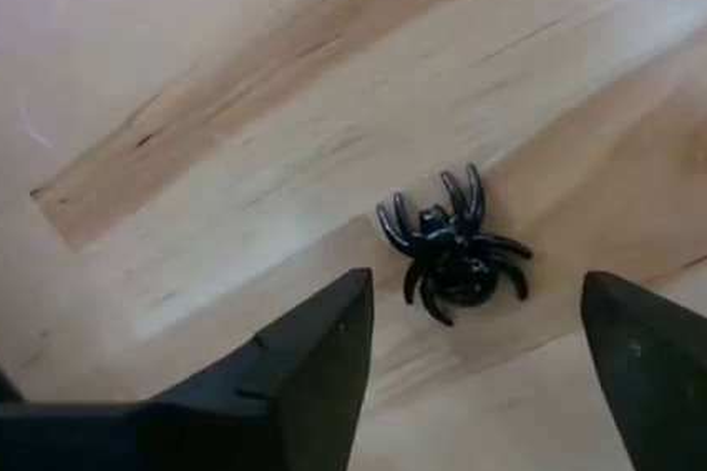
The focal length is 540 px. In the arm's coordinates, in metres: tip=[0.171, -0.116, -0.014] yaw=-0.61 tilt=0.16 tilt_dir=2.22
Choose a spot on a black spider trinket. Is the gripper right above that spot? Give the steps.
Black spider trinket: at (453, 242)
Spot straight below the gripper: (482, 292)
Error right in the picture ~ -0.005 m
Error up in the picture ~ 0.011 m
Picture right, in the arm's axes = (cos(yaw), sin(yaw)) = (cos(-0.61), sin(-0.61)) = (0.820, -0.573)
Picture up, in the arm's axes = (-sin(yaw), cos(yaw)) = (0.573, 0.820)
Move = error right * picture right + error up * picture up = -0.005 * (0.820, -0.573) + 0.011 * (0.573, 0.820) = (0.002, 0.012) m
New position = tip + move = (0.171, -0.116) + (0.002, 0.012) = (0.173, -0.104) m
Length of the move = sqrt(0.002**2 + 0.012**2) = 0.012 m
Lined up (within 0.02 m)? 0.012 < 0.02, so yes
